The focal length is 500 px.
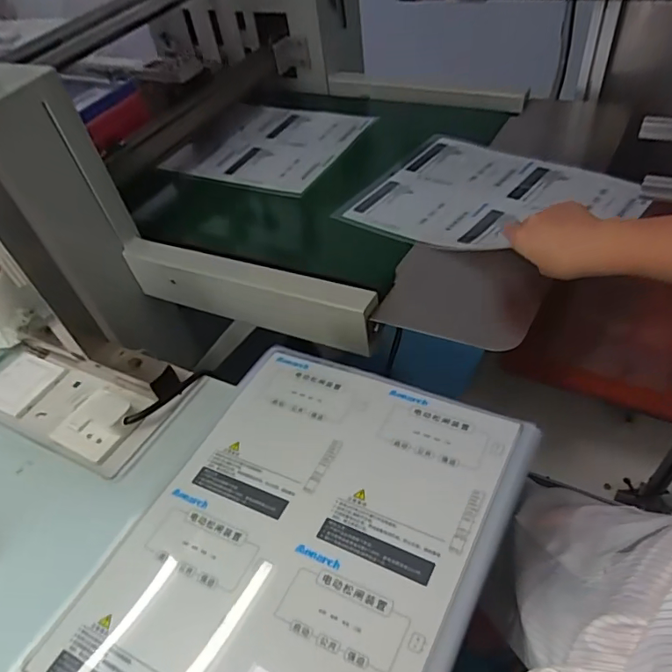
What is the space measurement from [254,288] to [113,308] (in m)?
0.309

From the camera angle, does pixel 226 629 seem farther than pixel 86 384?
No

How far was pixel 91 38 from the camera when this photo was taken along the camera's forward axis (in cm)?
114.5

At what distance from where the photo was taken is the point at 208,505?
43.1 centimetres

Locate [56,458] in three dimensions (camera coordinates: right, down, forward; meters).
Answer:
(-0.321, 0.146, 0.568)

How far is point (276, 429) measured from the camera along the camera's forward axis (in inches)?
18.97

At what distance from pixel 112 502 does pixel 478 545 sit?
374 mm

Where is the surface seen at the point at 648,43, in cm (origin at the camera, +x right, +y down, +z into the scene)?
(51.1, -45.7, 92.9)

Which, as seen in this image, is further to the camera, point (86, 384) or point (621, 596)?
point (86, 384)

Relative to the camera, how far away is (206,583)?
0.376 m

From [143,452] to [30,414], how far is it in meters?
0.196

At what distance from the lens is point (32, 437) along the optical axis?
596 mm

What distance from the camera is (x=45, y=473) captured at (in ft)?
1.810

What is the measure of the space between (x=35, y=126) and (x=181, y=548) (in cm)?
55.3

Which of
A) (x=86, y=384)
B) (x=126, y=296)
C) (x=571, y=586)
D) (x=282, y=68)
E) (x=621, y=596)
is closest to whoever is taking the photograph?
(x=621, y=596)

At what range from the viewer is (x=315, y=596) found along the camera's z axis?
13.93 inches

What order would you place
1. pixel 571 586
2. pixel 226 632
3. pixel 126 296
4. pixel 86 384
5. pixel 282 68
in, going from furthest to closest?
pixel 282 68 > pixel 126 296 > pixel 86 384 > pixel 571 586 > pixel 226 632

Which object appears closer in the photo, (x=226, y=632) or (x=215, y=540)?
(x=226, y=632)

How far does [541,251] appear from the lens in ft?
1.845

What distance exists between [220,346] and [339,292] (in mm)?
311

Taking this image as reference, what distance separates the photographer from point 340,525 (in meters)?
0.396

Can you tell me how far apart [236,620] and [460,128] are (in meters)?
0.999

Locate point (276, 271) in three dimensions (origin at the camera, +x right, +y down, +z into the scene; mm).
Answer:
(-81, -74, 710)
